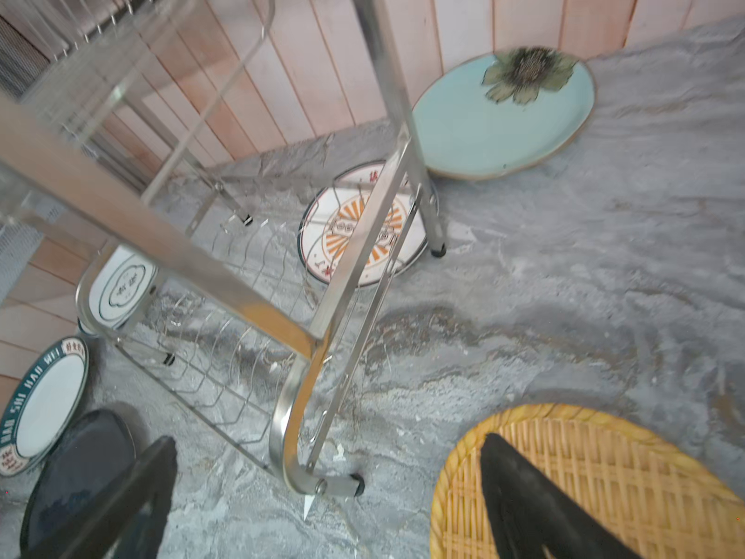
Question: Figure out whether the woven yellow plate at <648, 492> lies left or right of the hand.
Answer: Right, as far as I can tell.

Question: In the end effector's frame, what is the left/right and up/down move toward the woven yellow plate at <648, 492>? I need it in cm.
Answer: Shift 19.9 cm to the right and 11.0 cm down.

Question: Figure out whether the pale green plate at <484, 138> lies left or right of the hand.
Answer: Right, as far as I can tell.

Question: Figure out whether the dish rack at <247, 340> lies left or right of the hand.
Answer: Left, as far as I can tell.

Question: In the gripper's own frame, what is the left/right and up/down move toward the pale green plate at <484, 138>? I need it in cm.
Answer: To center the pale green plate at <484, 138> on the tool axis, the gripper moves 19.6 cm to the right and 5.5 cm up.

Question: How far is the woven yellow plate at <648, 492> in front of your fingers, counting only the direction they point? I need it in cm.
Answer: Close to 5.1 cm.

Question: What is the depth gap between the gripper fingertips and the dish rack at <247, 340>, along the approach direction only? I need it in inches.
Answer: About 10.3 in, forward only.

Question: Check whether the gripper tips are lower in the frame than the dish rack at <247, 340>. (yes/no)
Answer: Yes.

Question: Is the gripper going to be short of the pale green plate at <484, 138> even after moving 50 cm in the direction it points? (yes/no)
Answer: no

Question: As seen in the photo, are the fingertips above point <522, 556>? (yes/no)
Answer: Yes.

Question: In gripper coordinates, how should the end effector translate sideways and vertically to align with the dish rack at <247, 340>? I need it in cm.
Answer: To center the dish rack at <247, 340> on the tool axis, the gripper moves 9.7 cm to the left and 16.4 cm down.

